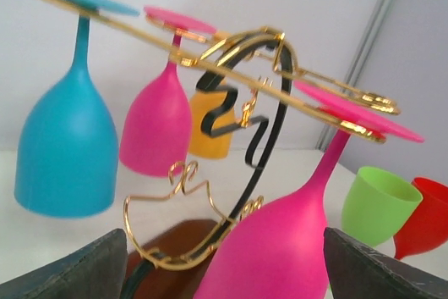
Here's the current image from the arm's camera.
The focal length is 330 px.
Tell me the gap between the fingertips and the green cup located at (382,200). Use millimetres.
About 301 millimetres

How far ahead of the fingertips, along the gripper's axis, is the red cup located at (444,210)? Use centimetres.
About 16.7 centimetres

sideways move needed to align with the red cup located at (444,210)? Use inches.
Right 10.8 inches

